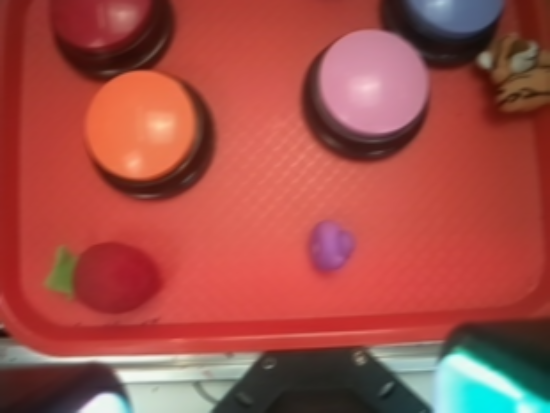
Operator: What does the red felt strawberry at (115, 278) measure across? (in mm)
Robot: 42
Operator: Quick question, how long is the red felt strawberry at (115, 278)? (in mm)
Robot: 65
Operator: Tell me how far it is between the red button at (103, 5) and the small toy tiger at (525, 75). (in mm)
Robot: 281
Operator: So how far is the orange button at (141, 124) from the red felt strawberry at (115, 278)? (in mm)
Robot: 95
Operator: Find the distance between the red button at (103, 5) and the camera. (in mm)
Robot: 258
